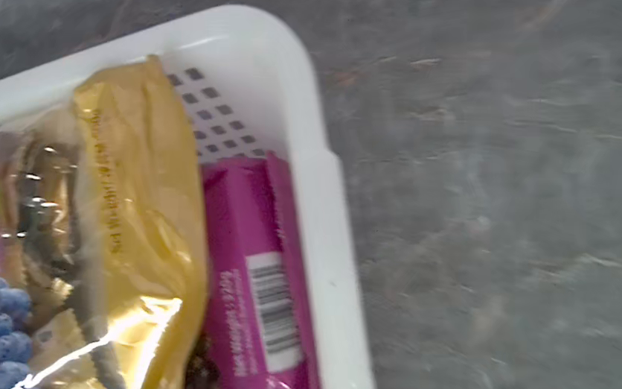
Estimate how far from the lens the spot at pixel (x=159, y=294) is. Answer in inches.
Around 6.6in.

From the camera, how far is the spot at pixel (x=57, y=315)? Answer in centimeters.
It's 17.4cm away.

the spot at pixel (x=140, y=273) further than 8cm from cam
Yep.

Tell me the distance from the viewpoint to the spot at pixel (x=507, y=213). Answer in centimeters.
25.7cm or so.

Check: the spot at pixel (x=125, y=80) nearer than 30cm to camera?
Yep.

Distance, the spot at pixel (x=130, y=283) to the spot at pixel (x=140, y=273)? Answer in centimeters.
I'd say 0.5cm.

